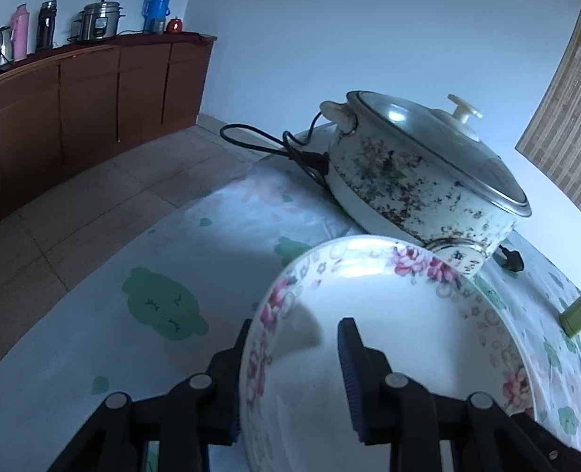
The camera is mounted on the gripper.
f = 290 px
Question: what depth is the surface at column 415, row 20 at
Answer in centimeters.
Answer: 116.2 centimeters.

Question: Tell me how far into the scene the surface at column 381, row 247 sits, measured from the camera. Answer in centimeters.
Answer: 15.7 centimeters.

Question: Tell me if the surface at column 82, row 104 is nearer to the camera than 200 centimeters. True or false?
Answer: True.

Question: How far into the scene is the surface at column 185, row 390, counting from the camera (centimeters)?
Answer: 6.9 centimeters.

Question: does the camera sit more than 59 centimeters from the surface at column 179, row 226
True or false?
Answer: False.

